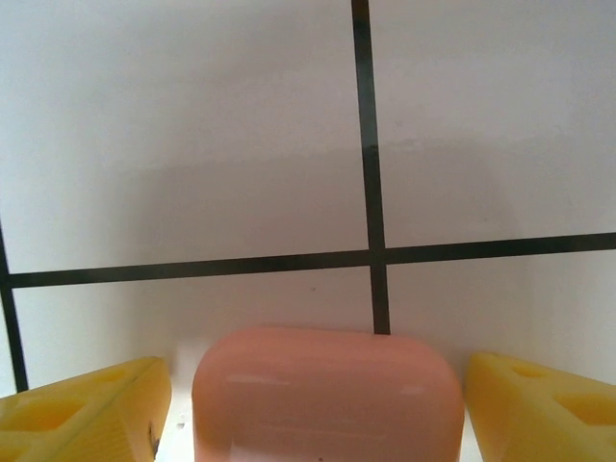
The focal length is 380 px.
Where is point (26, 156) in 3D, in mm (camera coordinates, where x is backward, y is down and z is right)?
(-97, -20, -73)

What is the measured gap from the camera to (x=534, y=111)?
3.37 inches

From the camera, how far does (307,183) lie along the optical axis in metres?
0.092

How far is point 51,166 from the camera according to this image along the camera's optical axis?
0.319ft

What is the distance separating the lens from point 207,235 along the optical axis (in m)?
0.096

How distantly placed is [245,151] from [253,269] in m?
0.029

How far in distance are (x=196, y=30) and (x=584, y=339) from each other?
11.9 cm

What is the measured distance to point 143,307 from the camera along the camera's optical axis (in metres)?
0.099

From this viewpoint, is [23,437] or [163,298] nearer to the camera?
[23,437]

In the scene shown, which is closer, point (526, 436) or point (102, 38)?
point (526, 436)

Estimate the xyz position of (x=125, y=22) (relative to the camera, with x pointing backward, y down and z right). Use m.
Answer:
(-0.091, -0.052, -0.044)

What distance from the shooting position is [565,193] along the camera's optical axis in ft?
0.286

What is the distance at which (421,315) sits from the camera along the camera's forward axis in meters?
0.093

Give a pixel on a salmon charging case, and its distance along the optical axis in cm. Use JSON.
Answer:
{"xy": [322, 380], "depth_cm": 7.8}

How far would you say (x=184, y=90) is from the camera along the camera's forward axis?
0.092 metres

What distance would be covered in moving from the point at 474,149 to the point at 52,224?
0.354ft

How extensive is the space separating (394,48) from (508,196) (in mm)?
43
